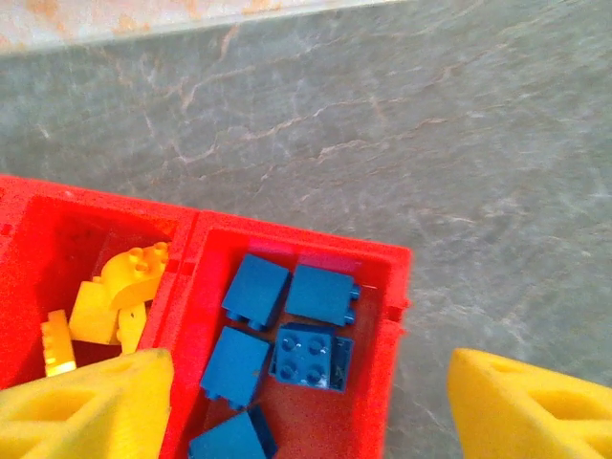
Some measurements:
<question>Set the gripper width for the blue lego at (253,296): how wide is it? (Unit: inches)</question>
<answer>1.4 inches.</answer>
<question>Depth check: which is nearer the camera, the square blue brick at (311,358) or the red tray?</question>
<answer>The square blue brick.</answer>
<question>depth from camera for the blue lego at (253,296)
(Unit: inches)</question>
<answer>9.4 inches.</answer>
